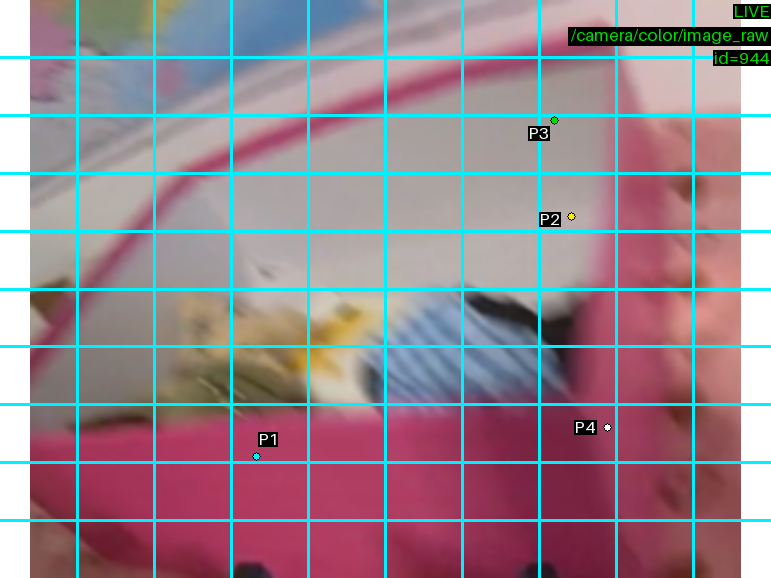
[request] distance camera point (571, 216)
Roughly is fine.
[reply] about 14 inches
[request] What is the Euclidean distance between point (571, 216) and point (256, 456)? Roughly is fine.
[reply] about 10 inches
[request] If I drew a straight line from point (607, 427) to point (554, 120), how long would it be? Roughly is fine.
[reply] about 9 inches
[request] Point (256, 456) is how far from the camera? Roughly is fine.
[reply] about 7 inches
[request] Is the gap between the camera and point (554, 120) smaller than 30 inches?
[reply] yep
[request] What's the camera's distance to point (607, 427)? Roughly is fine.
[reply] about 5 inches
